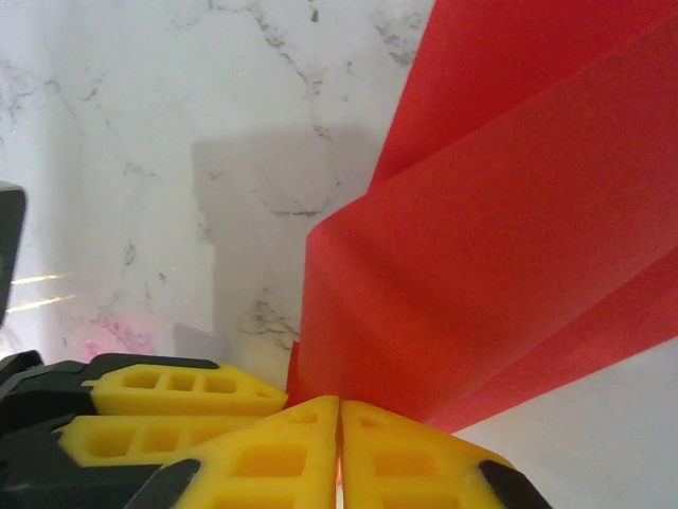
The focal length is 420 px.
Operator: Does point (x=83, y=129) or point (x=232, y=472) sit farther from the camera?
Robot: point (x=83, y=129)
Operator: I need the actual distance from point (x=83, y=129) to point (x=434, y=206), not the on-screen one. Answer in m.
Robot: 0.189
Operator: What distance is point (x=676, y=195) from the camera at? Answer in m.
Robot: 0.049
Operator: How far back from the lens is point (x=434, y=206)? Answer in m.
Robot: 0.067
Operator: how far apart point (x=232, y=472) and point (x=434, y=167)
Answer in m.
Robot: 0.057
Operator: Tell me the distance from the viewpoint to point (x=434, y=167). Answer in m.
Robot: 0.067
